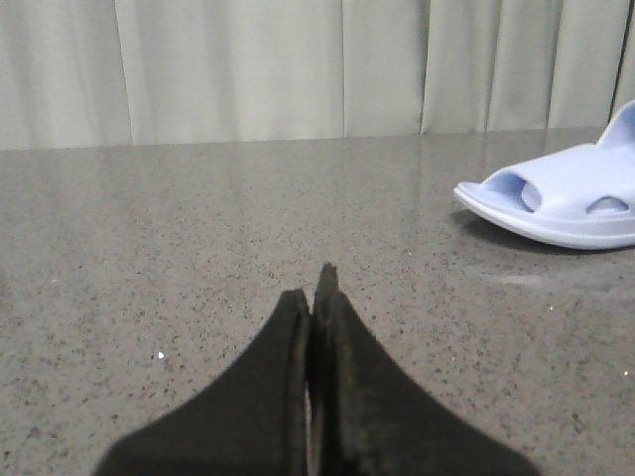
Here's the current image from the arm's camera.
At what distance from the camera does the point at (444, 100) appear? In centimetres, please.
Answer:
72
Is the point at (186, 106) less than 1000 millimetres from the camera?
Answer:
yes
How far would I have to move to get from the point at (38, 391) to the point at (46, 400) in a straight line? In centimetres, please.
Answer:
1
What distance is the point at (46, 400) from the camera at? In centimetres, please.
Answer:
23
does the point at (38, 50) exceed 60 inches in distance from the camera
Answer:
no
